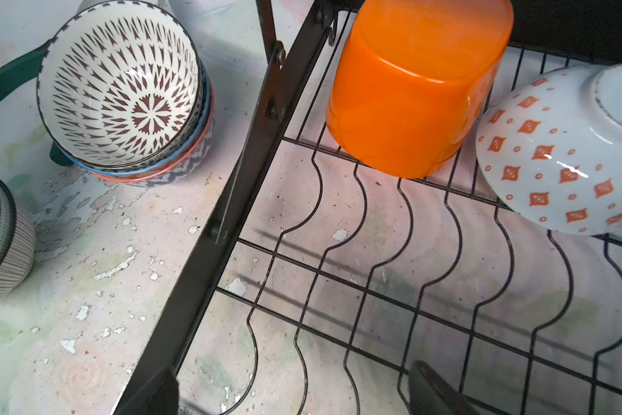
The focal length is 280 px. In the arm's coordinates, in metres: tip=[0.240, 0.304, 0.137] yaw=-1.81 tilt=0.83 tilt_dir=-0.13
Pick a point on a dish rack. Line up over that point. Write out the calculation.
Dish rack: pixel (339, 329)
Going straight down, the gripper lands at: (306, 352)
Gap right in the image ≈ 0.025 m
Gap up in the image ≈ 0.014 m
Image right, in the arm's axes = (cos(yaw), sin(yaw)) = (cos(-1.81), sin(-1.81)) = (-0.237, -0.972)
Image up, in the arm's axes = (-sin(yaw), cos(yaw)) = (0.972, -0.237)
Move = gap right × image right + gap up × image up = 0.025 × (-0.237, -0.972) + 0.014 × (0.972, -0.237) = (0.008, -0.028) m
New position = tip + move = (0.240, 0.304) + (0.008, -0.028) = (0.248, 0.276) m
Length of the move = √(0.008² + (-0.028)²) = 0.029 m
Already lined up (within 0.02 m)? 0.029 ≥ 0.02, so no
